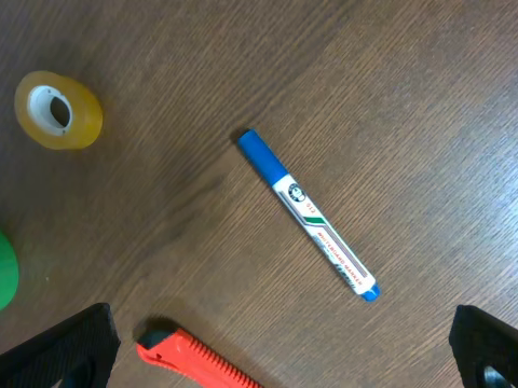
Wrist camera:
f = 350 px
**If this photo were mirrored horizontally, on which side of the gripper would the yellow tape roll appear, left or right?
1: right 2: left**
1

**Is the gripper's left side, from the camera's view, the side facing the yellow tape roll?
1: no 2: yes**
2

